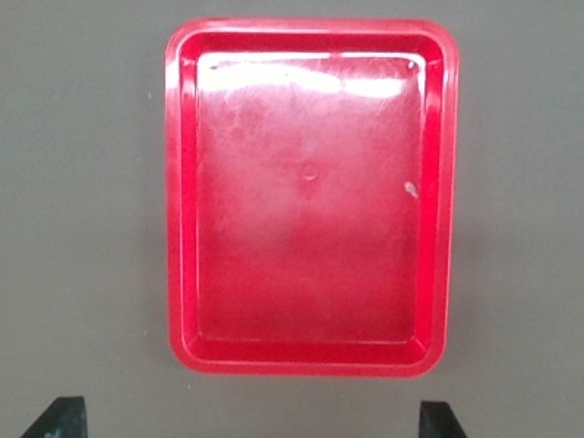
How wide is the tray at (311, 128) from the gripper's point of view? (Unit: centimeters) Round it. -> 26 centimeters
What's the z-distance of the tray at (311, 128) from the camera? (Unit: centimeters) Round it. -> 55 centimeters
